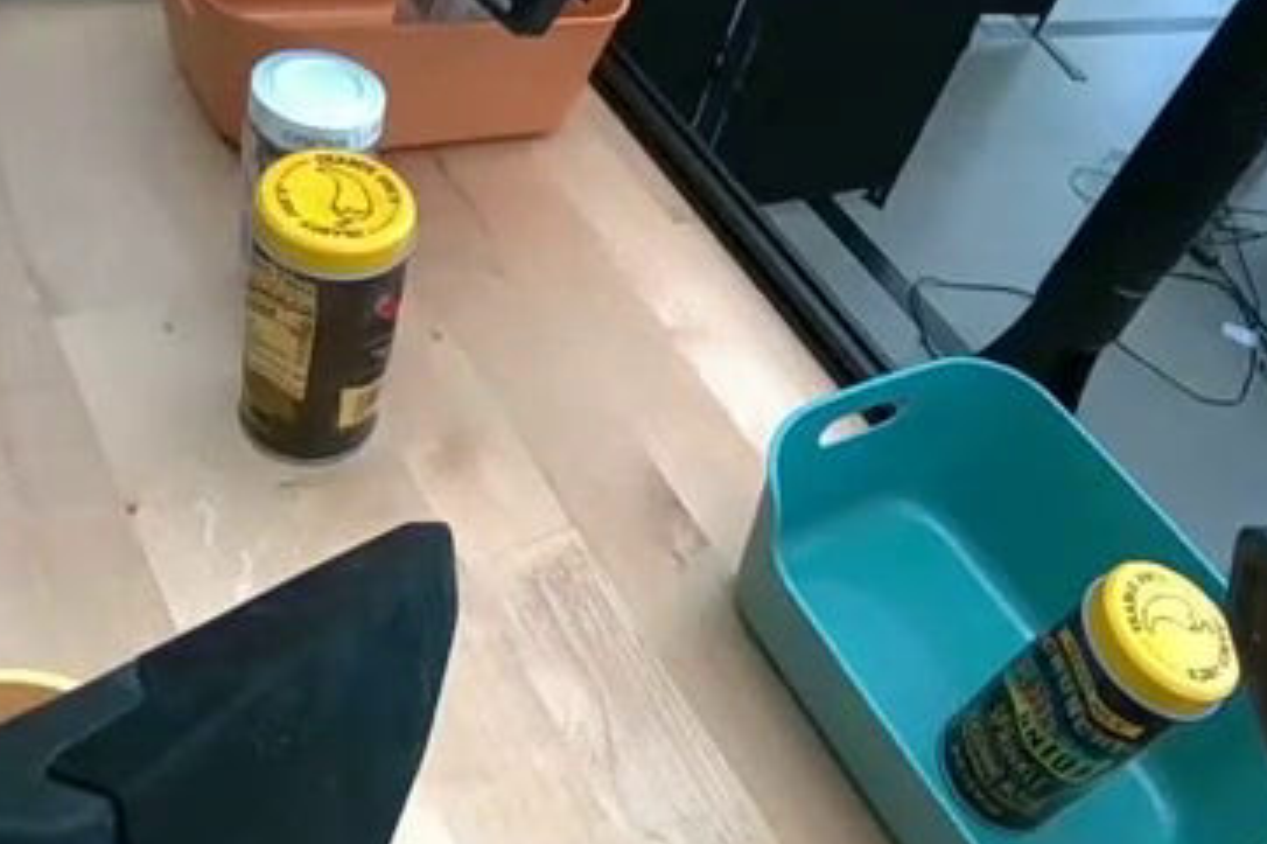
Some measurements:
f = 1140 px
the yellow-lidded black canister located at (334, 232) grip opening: 49 millimetres
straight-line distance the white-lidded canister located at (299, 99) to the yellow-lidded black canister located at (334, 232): 66 millimetres
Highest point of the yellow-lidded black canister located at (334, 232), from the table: 108 millimetres
